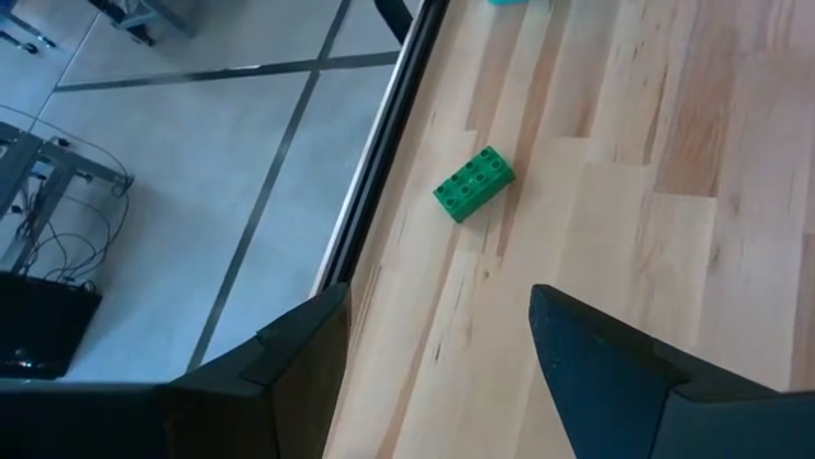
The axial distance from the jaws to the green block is 9.8 inches.
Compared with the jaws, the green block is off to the right.
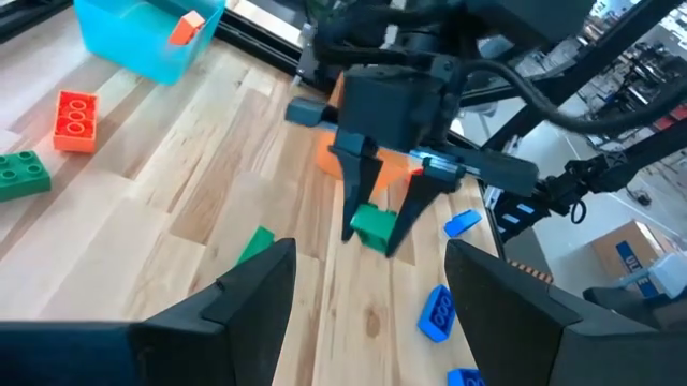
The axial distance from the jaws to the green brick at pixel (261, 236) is 8.7 inches.
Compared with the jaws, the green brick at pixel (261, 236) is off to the left.
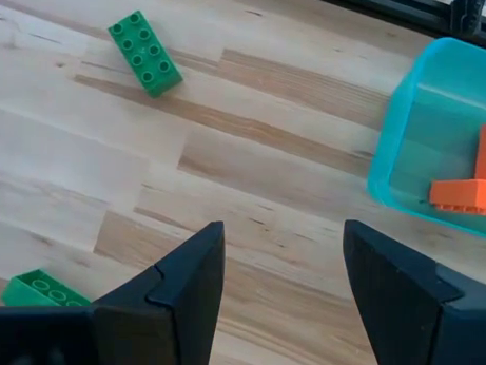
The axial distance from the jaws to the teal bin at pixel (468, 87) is 8.3 inches.
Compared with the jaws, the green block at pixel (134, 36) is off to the left.
